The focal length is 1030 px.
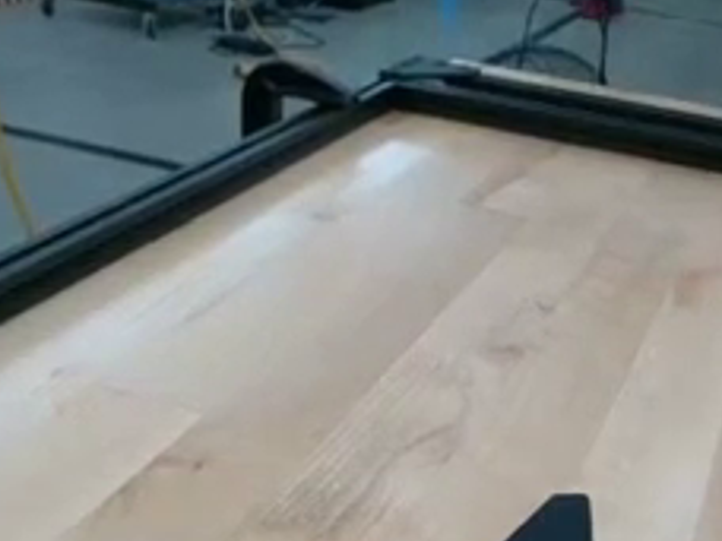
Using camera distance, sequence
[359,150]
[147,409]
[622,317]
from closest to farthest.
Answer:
[147,409], [622,317], [359,150]

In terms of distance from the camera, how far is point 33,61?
3.70m

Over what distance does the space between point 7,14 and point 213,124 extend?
4.853 feet

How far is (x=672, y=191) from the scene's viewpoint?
2.133ft

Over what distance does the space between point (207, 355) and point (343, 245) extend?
0.13 meters

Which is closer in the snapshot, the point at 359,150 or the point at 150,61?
the point at 359,150

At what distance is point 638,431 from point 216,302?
204mm

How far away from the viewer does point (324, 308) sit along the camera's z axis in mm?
489

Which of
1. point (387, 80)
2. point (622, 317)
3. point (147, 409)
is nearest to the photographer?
point (147, 409)

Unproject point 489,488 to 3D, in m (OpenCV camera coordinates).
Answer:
(0.046, 0.078, 0.363)

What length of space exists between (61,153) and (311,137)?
93.29 inches

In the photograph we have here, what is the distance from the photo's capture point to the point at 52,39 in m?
3.97

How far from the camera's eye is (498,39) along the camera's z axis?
389.1 cm

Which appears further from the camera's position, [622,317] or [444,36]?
[444,36]

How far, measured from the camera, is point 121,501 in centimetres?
35.9

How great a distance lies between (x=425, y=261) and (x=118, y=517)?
237mm

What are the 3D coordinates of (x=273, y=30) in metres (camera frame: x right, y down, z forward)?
(-0.293, -0.873, 3.951)

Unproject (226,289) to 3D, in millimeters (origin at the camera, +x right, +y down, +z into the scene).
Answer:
(-60, 10, 503)

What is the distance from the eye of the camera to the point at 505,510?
1.152 feet

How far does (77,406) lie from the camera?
16.21 inches

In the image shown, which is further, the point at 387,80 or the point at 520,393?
the point at 387,80

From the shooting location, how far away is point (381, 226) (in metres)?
0.58

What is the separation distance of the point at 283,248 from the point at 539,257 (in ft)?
0.44
